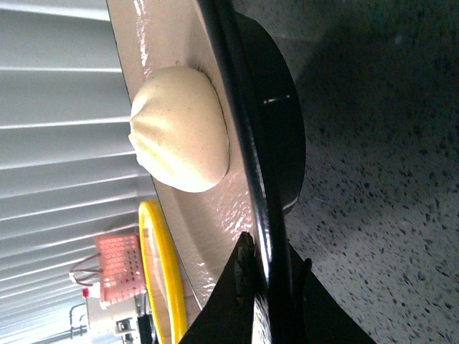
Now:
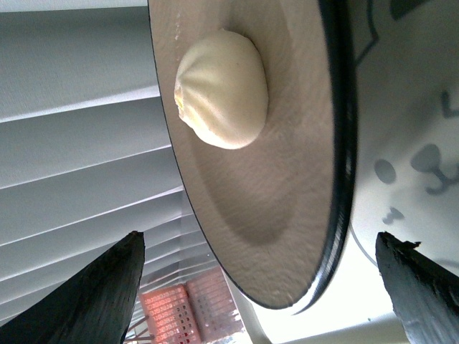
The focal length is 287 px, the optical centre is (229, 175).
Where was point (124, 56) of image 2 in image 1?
out of view
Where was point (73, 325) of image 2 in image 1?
on the gripper
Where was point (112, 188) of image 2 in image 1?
[86, 99]
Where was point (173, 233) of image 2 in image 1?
[133, 170]
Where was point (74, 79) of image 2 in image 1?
out of view
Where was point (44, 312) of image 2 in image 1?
on the gripper
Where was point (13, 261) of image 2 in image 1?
out of view
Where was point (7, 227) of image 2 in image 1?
out of view
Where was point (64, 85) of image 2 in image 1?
out of view
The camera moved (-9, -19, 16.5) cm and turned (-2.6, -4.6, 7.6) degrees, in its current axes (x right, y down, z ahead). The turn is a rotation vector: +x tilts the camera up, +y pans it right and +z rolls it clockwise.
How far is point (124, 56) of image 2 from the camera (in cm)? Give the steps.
Same point in image 1: out of view, so can't triangulate
Depth by eye ≈ 30.5 cm
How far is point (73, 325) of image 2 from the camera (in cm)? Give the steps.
Same point in image 1: it moves with the camera, so can't triangulate
Depth by eye ≈ 6.2 cm
